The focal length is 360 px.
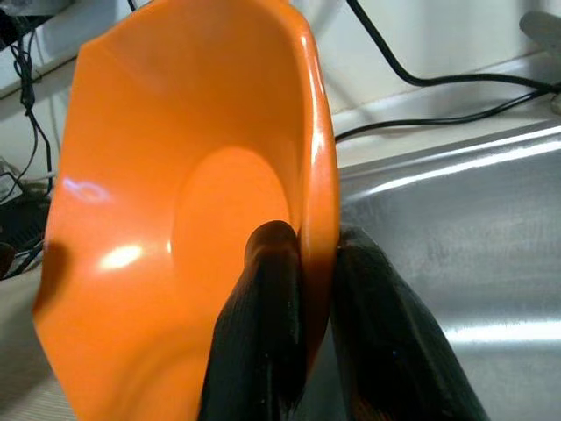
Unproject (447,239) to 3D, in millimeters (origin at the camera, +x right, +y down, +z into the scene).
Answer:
(140, 30, 295)

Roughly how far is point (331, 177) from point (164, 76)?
0.429 feet

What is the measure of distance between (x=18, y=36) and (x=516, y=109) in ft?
1.887

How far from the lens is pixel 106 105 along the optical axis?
194 mm

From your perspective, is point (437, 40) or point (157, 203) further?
point (437, 40)

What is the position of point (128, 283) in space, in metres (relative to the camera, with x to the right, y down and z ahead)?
(-0.089, 0.046, 0.200)

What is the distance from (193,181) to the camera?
0.192 m

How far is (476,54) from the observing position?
1.067 ft

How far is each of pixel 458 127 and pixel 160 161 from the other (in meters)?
0.272

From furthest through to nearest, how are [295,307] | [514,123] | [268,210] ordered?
1. [514,123]
2. [268,210]
3. [295,307]

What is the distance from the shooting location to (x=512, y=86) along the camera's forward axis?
1.020 ft

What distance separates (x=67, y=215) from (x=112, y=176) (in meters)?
0.035

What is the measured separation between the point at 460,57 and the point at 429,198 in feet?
0.493

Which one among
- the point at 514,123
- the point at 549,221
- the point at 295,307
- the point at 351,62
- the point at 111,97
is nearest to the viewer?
the point at 295,307

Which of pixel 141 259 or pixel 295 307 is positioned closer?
pixel 295 307

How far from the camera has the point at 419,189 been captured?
0.283 m

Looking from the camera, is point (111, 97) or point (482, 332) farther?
point (482, 332)

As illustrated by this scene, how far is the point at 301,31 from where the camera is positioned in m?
0.087

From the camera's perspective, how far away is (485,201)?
0.901 feet

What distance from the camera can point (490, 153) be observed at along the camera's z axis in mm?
269

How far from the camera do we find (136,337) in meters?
0.183

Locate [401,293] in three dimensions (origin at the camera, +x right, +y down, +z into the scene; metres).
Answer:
(0.022, 0.017, 0.064)
